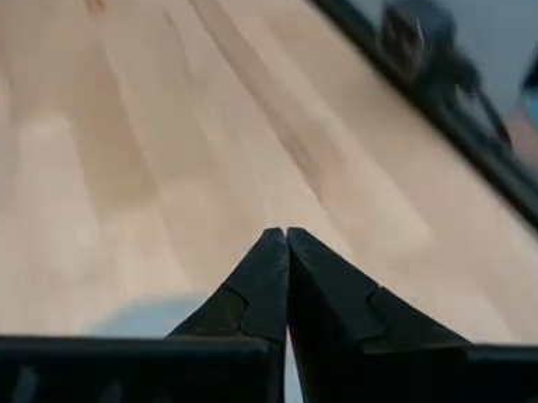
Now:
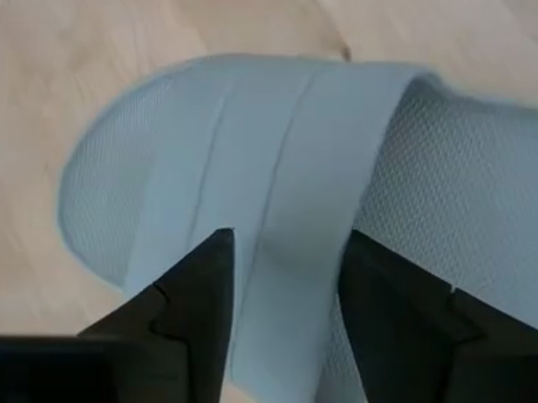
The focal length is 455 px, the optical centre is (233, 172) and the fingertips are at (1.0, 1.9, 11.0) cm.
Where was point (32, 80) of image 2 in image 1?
[39, 284]
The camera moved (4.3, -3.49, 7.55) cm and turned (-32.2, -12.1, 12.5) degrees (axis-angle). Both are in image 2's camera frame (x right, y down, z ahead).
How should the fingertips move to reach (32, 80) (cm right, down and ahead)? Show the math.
Same point in image 1: (39, 284)
Lens distortion: small
Corrected for the turn = (39, 284) rotated by (32.2, 12.1, -12.5) degrees = (145, 51)
Disparity in x = 145 − 32 = 113 px
Pixels from centre = 145 − 233 = -88 px
Depth = (focal length × move right − pixels from centre × move ahead) / disparity = (455 × 4.3 − (-88) × 7.55) / 113 = (1956.5 − (-664.4)) / 113 = 2620.9 / 113 = 23.2 cm
Right of the camera = (x − centre x) × depth / focal length = (32 − 233) × 23.2 / 455 = -10.2 cm
Down from the camera = (y − centre y) × depth / focal length = (80 − 172) × 23.2 / 455 = -4.7 cm
From the fingertips = (right, down, depth) − fingertips = (-10.2, -4.7, 23.2) − (1.0, 1.9, 11.0) = (-11.2, -6.6, 12.2) cm
Between the fingers? no
